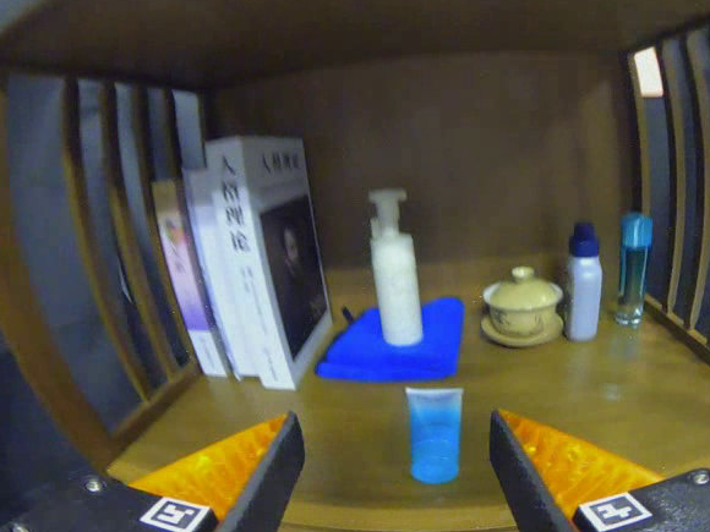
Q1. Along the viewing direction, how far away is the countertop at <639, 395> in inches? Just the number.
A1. 10.3

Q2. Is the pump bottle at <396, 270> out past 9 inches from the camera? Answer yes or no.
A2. Yes

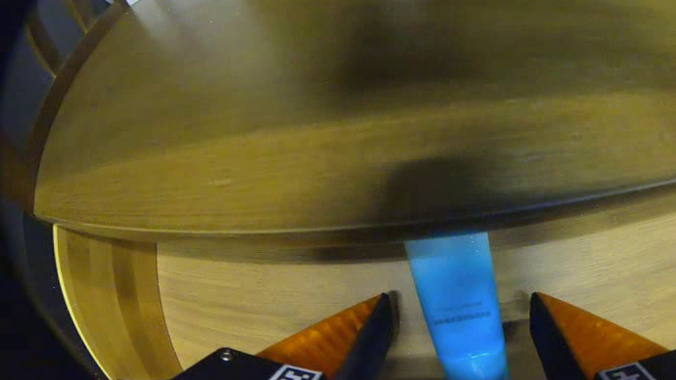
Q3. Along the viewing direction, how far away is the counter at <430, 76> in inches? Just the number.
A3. 7.3

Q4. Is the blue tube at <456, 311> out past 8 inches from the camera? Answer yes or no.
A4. No

